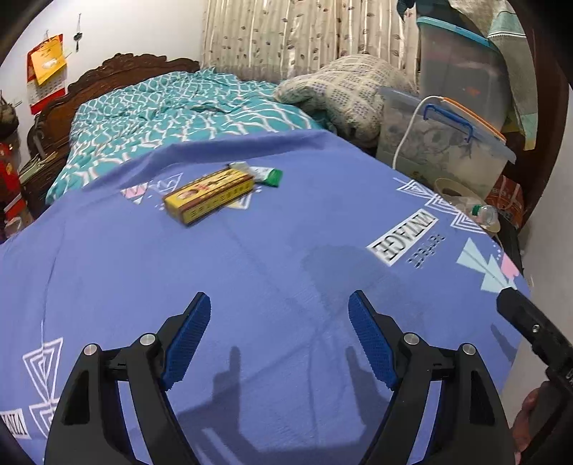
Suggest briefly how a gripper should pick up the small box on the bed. Grip its narrow sides gently
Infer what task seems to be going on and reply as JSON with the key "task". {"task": "reaching toward items on a bed, possibly to pick one up"}
Is the point at (x=230, y=76) more remote from the camera than the purple sheet @ (x=287, y=286)? Write 1 for yes and 0 for no. 1
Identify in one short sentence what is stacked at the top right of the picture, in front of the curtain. It is a stack of clear plastic storage tubs.
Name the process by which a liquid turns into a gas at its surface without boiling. Evaporation
